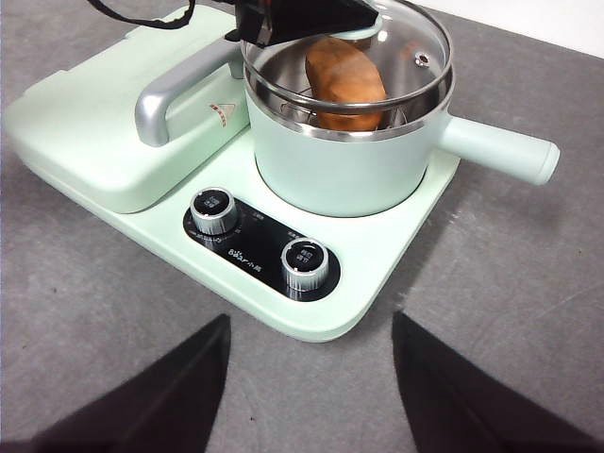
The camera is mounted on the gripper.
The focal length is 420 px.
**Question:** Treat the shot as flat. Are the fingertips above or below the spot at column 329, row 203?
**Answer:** Below.

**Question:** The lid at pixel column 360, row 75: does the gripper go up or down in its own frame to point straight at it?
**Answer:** Up.

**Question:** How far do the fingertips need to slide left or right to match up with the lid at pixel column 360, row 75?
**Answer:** Right by 1.5 in.

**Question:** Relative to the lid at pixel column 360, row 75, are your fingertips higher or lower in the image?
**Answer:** Lower.

